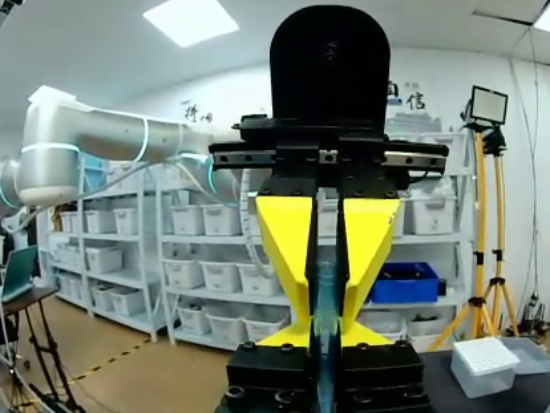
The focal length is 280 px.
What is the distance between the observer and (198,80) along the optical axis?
2.788 metres

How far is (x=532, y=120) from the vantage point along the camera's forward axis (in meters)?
1.631

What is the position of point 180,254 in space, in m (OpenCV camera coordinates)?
(-0.968, 0.464, 2.688)

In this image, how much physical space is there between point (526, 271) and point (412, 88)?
1918 mm

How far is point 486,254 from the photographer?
1741 millimetres

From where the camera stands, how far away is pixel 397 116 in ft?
6.859

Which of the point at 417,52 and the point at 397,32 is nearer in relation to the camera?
the point at 397,32

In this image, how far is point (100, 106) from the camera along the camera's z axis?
10.626ft

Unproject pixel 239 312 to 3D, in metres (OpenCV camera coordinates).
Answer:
(-0.298, 0.821, 2.081)

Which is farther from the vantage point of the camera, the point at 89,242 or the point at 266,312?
the point at 89,242

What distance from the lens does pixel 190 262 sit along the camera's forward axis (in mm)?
2078

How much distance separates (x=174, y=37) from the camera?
199.8 centimetres

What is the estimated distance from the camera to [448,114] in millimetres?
1937

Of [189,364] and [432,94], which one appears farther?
[432,94]

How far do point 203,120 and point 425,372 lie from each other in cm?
278.4

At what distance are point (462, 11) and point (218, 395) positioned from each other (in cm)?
320.3

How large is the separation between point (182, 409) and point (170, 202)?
1822mm
